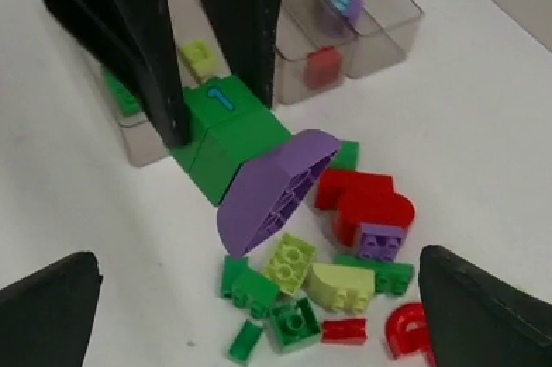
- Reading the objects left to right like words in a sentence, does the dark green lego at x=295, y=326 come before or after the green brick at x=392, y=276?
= before
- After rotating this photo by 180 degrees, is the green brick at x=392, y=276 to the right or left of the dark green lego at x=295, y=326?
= left
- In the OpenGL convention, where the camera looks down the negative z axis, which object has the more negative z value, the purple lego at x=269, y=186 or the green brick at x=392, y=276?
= the green brick
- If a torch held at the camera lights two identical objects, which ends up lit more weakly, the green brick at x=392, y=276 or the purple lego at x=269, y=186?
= the green brick
